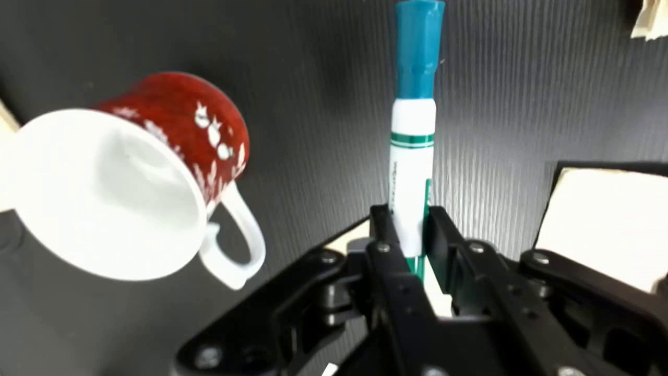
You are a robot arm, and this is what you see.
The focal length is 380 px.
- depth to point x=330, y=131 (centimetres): 26
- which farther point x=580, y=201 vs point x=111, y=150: point x=580, y=201
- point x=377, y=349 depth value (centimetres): 9
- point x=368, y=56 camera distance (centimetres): 24
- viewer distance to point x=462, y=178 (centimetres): 27
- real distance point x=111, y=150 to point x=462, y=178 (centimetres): 22
